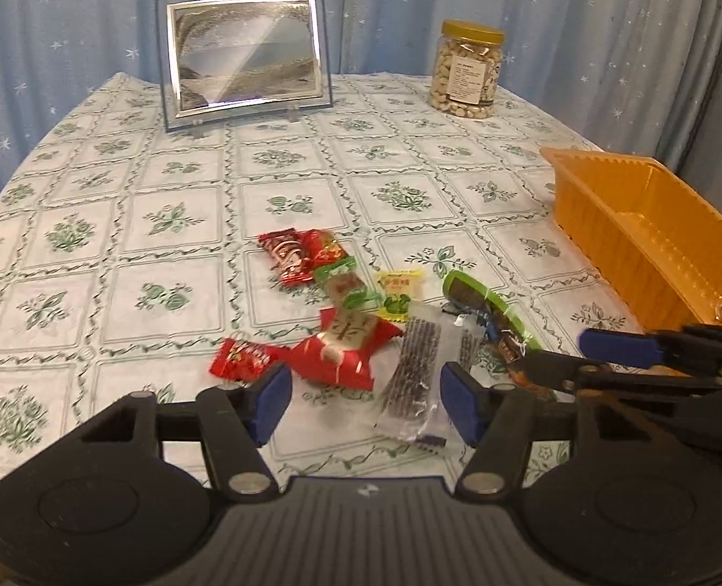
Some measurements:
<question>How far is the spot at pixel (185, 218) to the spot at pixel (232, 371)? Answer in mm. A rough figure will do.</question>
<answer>161 mm</answer>
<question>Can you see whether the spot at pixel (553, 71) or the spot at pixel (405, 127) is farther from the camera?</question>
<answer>the spot at pixel (553, 71)</answer>
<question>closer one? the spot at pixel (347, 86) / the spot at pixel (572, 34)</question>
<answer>the spot at pixel (347, 86)</answer>
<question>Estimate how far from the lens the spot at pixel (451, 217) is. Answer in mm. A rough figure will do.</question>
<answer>339 mm</answer>
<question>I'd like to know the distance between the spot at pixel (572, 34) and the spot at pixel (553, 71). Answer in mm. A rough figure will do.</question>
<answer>120 mm</answer>
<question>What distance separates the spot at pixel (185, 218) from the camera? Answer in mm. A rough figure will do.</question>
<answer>301 mm</answer>
